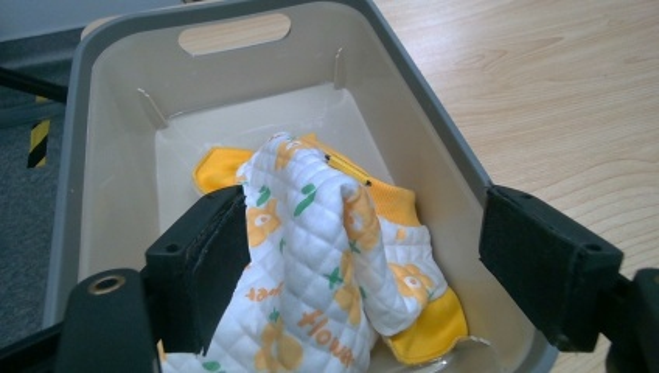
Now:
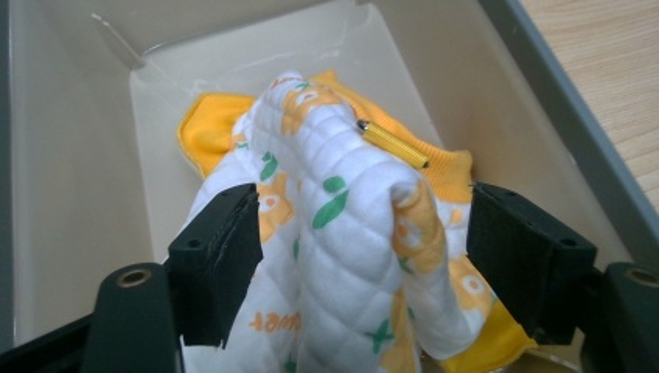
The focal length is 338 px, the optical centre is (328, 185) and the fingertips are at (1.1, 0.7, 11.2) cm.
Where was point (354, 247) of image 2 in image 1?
[318, 221]
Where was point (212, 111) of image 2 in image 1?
[220, 160]
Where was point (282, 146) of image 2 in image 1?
[274, 179]
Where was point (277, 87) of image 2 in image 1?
[273, 140]
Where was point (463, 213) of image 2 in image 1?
[407, 233]
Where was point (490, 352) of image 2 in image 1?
[433, 342]
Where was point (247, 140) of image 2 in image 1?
[248, 179]
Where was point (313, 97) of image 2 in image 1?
[298, 144]
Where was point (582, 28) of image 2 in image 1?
[500, 111]
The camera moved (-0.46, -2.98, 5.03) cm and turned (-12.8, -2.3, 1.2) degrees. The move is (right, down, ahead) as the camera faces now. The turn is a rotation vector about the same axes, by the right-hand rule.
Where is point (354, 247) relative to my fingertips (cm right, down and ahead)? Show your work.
Match in image 1: (318, 221)
Lens distortion: small
With the camera's turn undone = (318, 221) rotated by (12.8, 2.3, -1.2) degrees = (332, 145)
Parallax in y = 145 - 247 = -102 px
Pixels from centre = 145 - 185 = -40 px
Depth = (focal length * move down - pixels from centre * move ahead) / parallax = (338 * (-2.98) - (-40) * 5.03) / (-102) = (-1007.24 - (-201.2)) / (-102) = -806.04 / (-102) = 7.9 cm
Right of the camera = (x - centre x) * depth / focal length = (354 - 328) * 7.9 / 338 = 0.6 cm
Down from the camera = (y - centre y) * depth / focal length = (247 - 185) * 7.9 / 338 = 1.4 cm
Offset = (right, down, depth) - fingertips = (0.6, 1.4, 7.9) - (1.1, 0.7, 11.2) = (-0.5, 0.7, -3.3) cm
Would the fingertips close on that exact spot? maybe
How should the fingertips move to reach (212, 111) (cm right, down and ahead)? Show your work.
Match in image 1: (220, 160)
Lens distortion: small
With the camera's turn undone = (220, 160) rotated by (12.8, 2.3, -1.2) degrees = (229, 85)
Parallax in y = 85 - 111 = -26 px
Pixels from centre = 85 - 185 = -100 px
Depth = (focal length * move down - pixels from centre * move ahead) / parallax = (338 * (-2.98) - (-100) * 5.03) / (-26) = (-1007.24 - (-503)) / (-26) = -504.24 / (-26) = 19.4 cm
Right of the camera = (x - centre x) * depth / focal length = (212 - 328) * 19.4 / 338 = -6.7 cm
Down from the camera = (y - centre y) * depth / focal length = (111 - 185) * 19.4 / 338 = -4.2 cm
Offset = (right, down, depth) - fingertips = (-6.7, -4.2, 19.4) - (1.1, 0.7, 11.2) = (-7.8, -4.9, 8.2) cm
Would the fingertips close on that exact spot? no
